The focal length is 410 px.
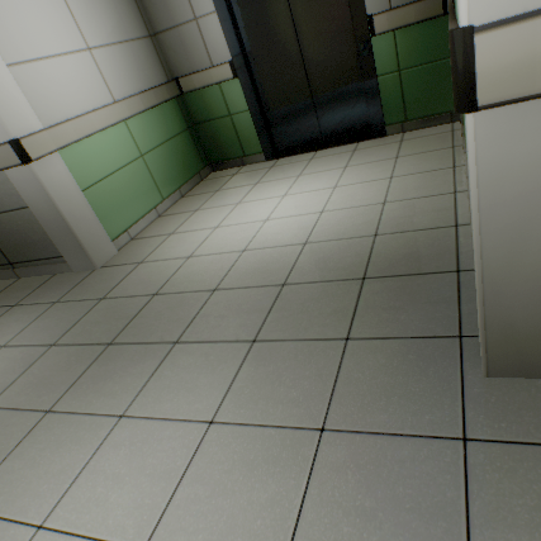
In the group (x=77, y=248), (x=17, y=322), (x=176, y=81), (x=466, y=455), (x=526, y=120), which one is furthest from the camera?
(x=176, y=81)

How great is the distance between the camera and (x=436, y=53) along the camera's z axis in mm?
3896

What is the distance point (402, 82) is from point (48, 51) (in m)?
3.21

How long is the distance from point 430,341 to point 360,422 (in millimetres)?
493

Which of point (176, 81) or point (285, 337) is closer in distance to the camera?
point (285, 337)

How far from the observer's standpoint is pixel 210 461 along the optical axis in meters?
1.55

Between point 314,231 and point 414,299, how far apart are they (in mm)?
1184

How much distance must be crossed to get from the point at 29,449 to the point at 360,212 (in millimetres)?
2440

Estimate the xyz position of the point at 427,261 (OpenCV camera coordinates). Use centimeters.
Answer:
(88, -5, 219)

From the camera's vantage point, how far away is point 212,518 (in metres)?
1.35

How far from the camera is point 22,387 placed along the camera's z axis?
8.08 ft

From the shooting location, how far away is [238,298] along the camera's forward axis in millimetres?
2520

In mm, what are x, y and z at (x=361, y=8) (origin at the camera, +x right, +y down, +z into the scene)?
(886, -2486, 3896)

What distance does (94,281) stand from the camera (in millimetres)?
3508

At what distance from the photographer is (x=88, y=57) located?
12.9 ft

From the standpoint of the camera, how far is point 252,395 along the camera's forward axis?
177cm

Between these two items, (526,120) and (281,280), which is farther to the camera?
(281,280)

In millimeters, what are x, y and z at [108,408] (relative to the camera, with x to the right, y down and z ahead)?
(-781, 679, 2031)

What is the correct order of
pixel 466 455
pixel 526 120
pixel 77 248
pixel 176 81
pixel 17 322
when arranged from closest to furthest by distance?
pixel 526 120 < pixel 466 455 < pixel 17 322 < pixel 77 248 < pixel 176 81

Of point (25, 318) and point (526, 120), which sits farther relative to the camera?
point (25, 318)

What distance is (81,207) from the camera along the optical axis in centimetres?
366

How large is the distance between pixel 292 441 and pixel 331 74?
4.08m

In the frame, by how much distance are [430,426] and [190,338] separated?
4.58 feet
